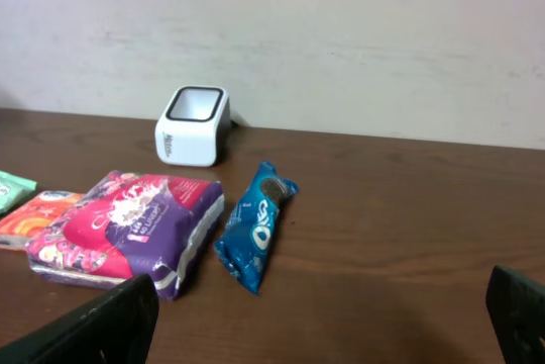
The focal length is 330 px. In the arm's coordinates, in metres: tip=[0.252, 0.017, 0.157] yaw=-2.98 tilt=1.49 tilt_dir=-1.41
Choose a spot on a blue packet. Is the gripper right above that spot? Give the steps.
Blue packet: at (241, 247)
Where the gripper would land: below the picture
Offset right in the picture ≈ -0.065 m
Offset up in the picture ≈ 0.164 m
Picture right, in the arm's axes = (cos(yaw), sin(yaw)) = (cos(-2.98), sin(-2.98)) = (-0.987, -0.161)
Picture up, in the arm's axes = (-sin(yaw), cos(yaw)) = (0.161, -0.987)
Move = offset right * picture right + offset up * picture up = -0.065 * (-0.987, -0.161) + 0.164 * (0.161, -0.987) = (0.091, -0.151) m
Goal = tip + move = (0.252, 0.017) + (0.091, -0.151) = (0.343, -0.134) m
Distance to move = sqrt(0.091^2 + (-0.151)^2) = 0.176 m
Lined up (within 0.02 m)? 0.176 >= 0.02, so no
